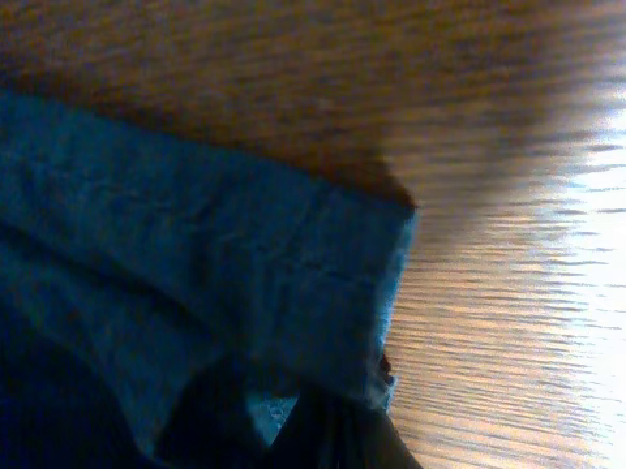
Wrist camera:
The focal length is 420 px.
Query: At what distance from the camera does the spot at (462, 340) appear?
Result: Roughly 0.076 m.
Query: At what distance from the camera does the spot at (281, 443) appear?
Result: Roughly 0.061 m.
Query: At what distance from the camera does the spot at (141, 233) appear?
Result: Roughly 0.077 m.
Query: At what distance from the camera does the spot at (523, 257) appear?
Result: Roughly 0.059 m.
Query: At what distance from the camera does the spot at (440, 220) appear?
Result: Roughly 0.060 m.
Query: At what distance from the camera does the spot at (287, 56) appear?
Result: Roughly 0.050 m.
